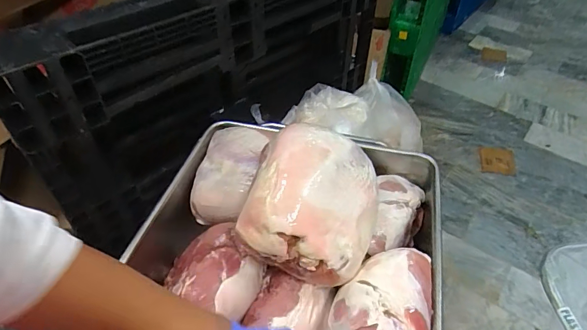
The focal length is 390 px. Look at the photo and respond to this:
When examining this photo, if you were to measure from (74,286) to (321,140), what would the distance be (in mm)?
542

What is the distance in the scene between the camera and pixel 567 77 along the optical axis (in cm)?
202.7

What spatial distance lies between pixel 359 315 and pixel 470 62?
1.978m

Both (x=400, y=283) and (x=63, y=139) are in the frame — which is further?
(x=63, y=139)

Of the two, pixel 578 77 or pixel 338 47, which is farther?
pixel 578 77

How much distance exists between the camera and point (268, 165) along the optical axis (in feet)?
2.592

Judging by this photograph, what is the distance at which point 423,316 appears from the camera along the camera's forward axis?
2.288 feet

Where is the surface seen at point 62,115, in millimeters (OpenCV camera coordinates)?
(-522, -112, 884)

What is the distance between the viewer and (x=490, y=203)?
1.678 m

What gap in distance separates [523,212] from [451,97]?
2.357 feet

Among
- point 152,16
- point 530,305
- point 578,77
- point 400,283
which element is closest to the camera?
point 400,283

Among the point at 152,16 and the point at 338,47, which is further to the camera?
the point at 338,47

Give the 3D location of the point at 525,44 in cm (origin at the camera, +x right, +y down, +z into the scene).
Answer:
(133.2, -69.5, 225.3)

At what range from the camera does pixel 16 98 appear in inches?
32.23

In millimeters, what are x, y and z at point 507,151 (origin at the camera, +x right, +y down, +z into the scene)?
(1004, -64, 1842)

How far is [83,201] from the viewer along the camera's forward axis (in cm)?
98.2

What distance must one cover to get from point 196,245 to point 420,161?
596 mm

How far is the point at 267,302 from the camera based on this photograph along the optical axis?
809 mm

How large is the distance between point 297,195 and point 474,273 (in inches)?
42.03

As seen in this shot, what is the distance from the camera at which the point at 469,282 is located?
144.9 cm

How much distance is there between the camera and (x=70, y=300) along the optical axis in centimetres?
36.0

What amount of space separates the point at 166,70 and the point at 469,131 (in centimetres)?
153.9

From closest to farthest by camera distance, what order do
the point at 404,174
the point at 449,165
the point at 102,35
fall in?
1. the point at 102,35
2. the point at 404,174
3. the point at 449,165
